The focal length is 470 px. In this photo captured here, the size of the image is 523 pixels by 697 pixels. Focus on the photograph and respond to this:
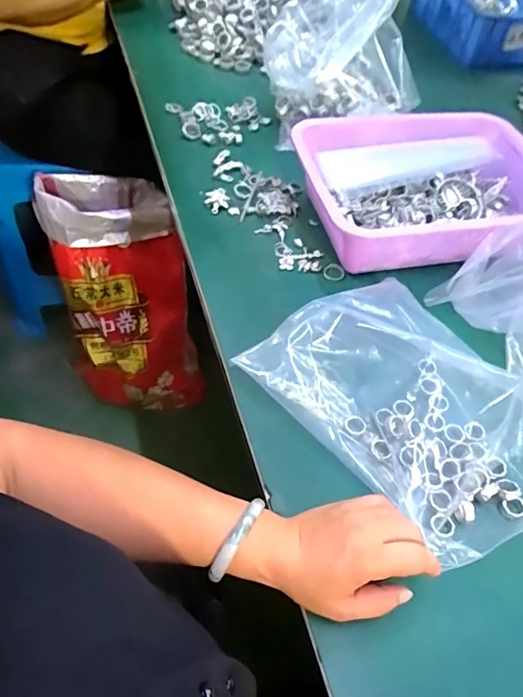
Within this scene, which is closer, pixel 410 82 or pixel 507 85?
pixel 410 82

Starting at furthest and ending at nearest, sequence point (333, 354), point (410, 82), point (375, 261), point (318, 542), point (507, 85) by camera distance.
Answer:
point (507, 85) → point (410, 82) → point (375, 261) → point (333, 354) → point (318, 542)

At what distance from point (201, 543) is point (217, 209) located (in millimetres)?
436

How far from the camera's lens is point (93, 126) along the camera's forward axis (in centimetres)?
114.7

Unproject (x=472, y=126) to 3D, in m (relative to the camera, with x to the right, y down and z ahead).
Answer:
(0.276, -0.281, 0.656)

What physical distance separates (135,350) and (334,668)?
36.02 inches

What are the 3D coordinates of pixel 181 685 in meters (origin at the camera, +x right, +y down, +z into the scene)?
(-0.036, 0.151, 0.193)

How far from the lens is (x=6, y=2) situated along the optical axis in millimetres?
849

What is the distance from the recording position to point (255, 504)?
336mm

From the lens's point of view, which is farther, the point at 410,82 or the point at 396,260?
the point at 410,82

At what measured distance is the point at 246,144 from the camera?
731 millimetres

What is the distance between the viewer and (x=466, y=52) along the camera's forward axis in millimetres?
961

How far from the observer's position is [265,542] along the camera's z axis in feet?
1.064

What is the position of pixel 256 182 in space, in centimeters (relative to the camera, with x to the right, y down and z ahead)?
(-0.5, -21.2, 66.5)

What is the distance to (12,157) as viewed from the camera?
1.101 metres

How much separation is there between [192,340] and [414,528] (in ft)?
3.071

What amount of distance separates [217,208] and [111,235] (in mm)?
440

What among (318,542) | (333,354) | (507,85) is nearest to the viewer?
(318,542)

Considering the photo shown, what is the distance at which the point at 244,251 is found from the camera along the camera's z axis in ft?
1.956

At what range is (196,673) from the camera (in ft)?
0.674

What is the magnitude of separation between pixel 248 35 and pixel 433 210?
1.682 ft

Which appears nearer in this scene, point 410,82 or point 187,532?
point 187,532

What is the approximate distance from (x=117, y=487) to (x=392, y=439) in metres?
0.244
